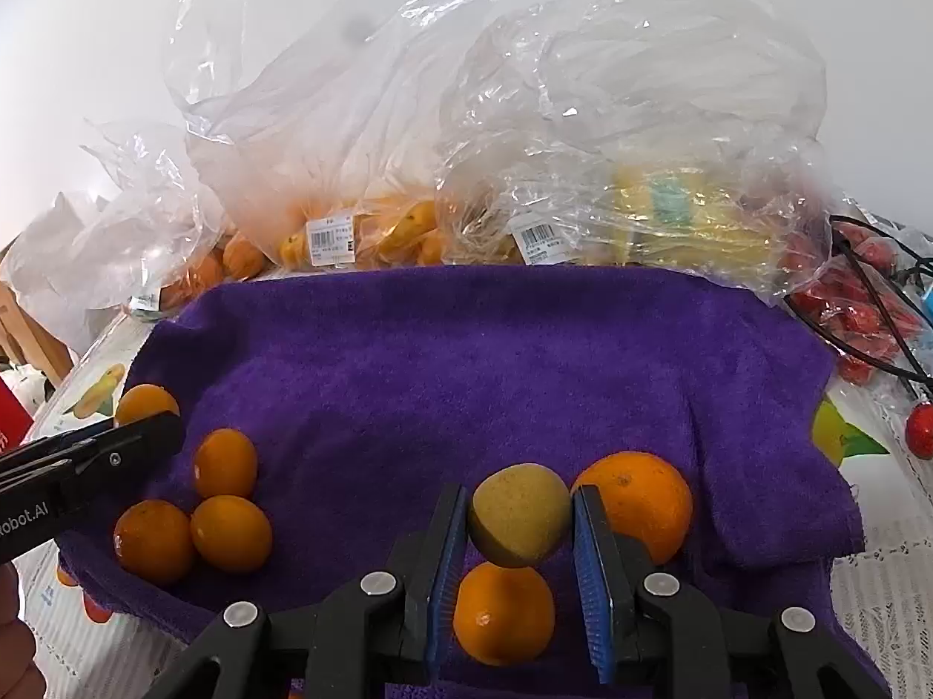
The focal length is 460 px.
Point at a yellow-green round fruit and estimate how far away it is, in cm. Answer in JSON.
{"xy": [521, 522], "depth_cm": 10.4}
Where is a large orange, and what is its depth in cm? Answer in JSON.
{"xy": [641, 500], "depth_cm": 13.5}
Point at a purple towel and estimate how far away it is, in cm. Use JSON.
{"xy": [475, 352], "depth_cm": 24.0}
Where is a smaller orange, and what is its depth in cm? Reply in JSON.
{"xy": [503, 611], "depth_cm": 11.7}
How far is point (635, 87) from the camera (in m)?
0.15
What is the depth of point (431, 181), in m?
0.29
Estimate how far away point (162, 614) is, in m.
0.11
